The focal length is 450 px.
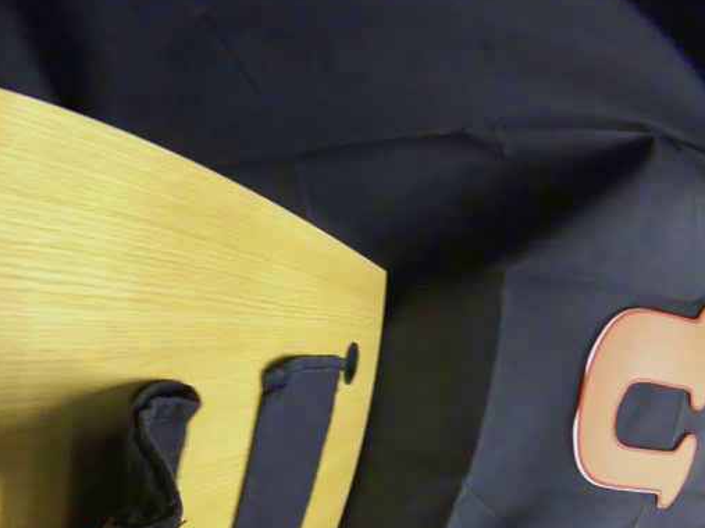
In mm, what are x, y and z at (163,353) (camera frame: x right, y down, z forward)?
(-100, 54, 217)

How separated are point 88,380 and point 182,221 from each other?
11.5cm

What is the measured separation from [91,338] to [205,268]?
9.7 cm

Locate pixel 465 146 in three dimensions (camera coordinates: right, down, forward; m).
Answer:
(0.185, -0.199, 0.642)

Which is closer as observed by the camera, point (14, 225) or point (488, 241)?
point (14, 225)

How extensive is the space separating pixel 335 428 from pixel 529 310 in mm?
325

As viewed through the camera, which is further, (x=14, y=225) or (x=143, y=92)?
(x=143, y=92)

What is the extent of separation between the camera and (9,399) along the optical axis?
125mm

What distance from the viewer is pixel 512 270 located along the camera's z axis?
0.612 metres

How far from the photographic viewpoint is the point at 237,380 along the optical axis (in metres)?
0.291

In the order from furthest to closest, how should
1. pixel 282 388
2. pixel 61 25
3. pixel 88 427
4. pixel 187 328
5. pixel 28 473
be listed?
pixel 61 25
pixel 282 388
pixel 187 328
pixel 88 427
pixel 28 473

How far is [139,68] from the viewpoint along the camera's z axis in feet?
1.925

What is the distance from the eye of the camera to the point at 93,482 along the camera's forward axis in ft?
0.532

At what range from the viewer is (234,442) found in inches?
11.45

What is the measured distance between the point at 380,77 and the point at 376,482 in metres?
0.669

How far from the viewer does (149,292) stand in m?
0.208

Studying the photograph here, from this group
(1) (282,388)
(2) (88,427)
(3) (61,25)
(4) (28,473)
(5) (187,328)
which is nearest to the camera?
(4) (28,473)

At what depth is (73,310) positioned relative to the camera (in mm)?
160

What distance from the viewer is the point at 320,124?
66.2 centimetres

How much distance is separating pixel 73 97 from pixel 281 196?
40.9 centimetres

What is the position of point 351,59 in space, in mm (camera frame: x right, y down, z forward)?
(34, -323, 574)

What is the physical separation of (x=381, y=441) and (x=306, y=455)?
0.830ft
